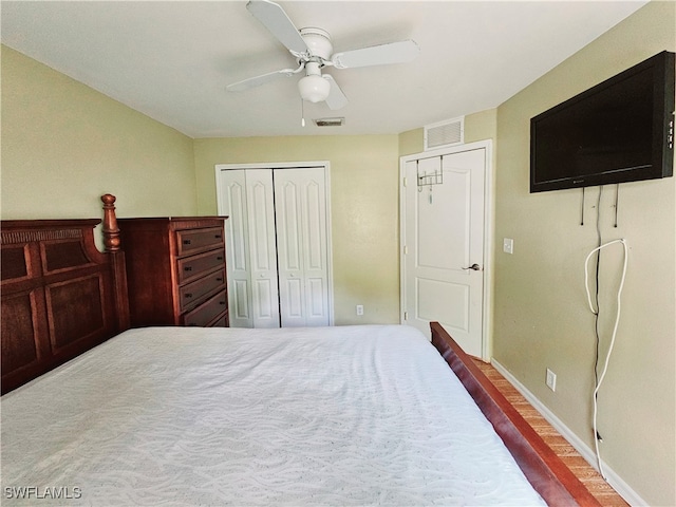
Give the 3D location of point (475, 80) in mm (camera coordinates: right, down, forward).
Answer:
(956, -1198, 2070)

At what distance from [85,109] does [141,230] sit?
847mm

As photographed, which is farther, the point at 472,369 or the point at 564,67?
the point at 564,67

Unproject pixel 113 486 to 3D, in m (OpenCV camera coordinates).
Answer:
(-0.58, 0.60, 0.77)

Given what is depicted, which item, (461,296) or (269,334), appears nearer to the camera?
(269,334)

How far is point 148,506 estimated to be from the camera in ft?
2.34

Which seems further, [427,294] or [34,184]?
[427,294]

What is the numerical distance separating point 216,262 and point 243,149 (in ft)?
4.73

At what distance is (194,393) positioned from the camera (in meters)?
1.18

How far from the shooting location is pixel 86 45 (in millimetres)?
1548

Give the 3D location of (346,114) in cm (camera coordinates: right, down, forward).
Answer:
(8, -124, 267)

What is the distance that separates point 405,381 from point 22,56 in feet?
8.29

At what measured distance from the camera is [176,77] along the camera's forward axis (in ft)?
6.31

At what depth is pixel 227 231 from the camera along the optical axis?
3494mm

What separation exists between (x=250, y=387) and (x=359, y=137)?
288 cm

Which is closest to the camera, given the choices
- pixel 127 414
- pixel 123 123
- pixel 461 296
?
pixel 127 414

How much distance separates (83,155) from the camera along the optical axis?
1928mm

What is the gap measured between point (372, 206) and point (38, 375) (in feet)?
9.62

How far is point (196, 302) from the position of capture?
7.69 feet

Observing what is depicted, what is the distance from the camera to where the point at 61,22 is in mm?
1372

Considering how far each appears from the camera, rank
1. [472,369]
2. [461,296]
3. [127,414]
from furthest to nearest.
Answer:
1. [461,296]
2. [472,369]
3. [127,414]

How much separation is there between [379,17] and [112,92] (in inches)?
75.5

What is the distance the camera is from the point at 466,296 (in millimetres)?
2953
